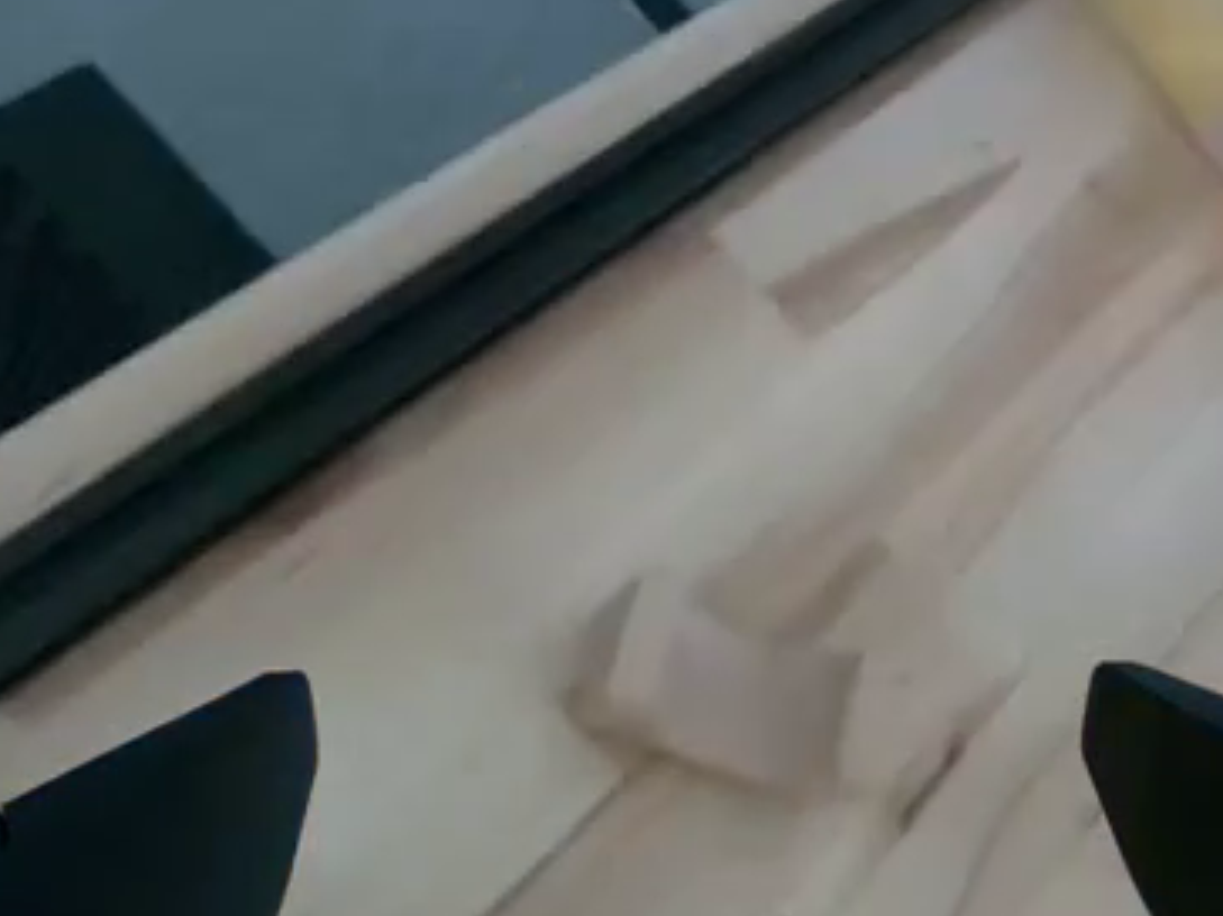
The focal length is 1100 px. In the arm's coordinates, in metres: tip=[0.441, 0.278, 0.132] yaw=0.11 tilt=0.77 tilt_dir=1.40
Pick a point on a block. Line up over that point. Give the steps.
Block: pixel (732, 671)
Where the gripper would land: (486, 851)
Offset right in the picture ≈ 0.055 m
Offset up in the picture ≈ 0.042 m
Picture right, in the arm's axes = (cos(yaw), sin(yaw)) = (cos(0.11), sin(0.11)) = (0.994, 0.110)
Picture up, in the arm's axes = (-sin(yaw), cos(yaw)) = (-0.110, 0.994)
Move = offset right × picture right + offset up × picture up = 0.055 × (0.994, 0.110) + 0.042 × (-0.110, 0.994) = (0.050, 0.048) m
New position = tip + move = (0.441, 0.278) + (0.050, 0.048) = (0.491, 0.326) m
Length of the move = √(0.050² + 0.048²) = 0.069 m
Lined up to begin with (within 0.02 m)? 0.069 ≥ 0.02, so no
